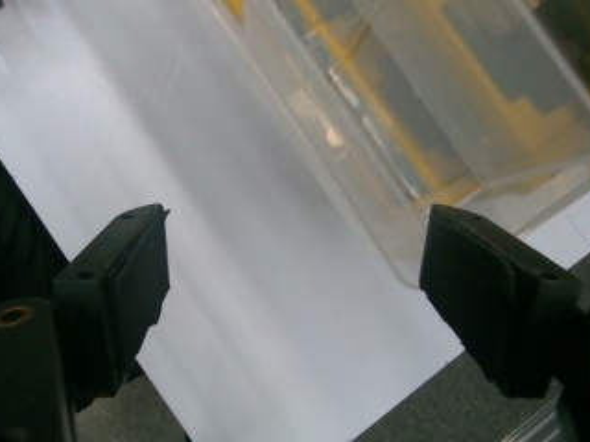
Input: What's the camera depth reading for the surface at x=6, y=35 (centimetres)? Roughly is fine. Don't use digits.
Output: Thirty-eight centimetres
Input: Which is at a greater distance from the camera, the surface at x=225, y=126 or the surface at x=476, y=387?
Output: The surface at x=476, y=387
Input: what is distance between the surface at x=227, y=196 and the surface at x=24, y=116
Answer in centimetres. Roughly is fine. Don't use digits.
Output: Twenty-two centimetres
